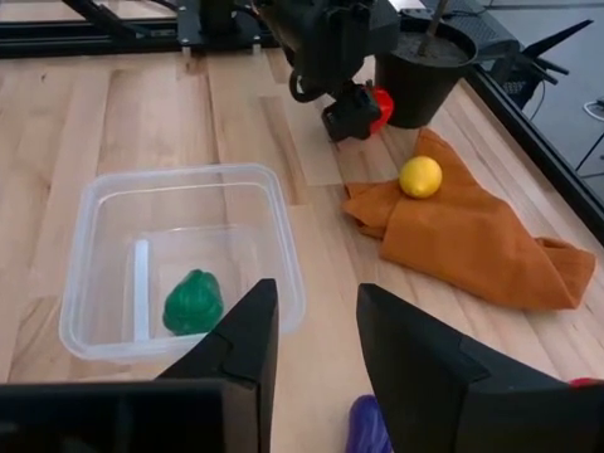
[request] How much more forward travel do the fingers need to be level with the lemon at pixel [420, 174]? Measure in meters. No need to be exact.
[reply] 0.33m
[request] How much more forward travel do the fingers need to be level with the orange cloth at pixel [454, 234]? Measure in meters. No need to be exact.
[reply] 0.26m
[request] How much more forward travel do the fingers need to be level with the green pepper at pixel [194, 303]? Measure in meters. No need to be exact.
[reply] 0.17m
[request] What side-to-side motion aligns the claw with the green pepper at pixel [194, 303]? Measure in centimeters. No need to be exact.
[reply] Left 7cm
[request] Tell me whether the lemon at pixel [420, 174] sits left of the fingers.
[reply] No
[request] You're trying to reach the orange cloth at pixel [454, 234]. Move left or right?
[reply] Right
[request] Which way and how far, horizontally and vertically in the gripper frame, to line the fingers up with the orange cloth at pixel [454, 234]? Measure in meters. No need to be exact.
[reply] Right 0.16m / down 0.08m
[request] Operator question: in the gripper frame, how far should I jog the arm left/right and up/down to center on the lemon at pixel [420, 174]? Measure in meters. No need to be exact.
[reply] Right 0.14m / down 0.04m
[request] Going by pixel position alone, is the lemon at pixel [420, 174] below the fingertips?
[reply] No
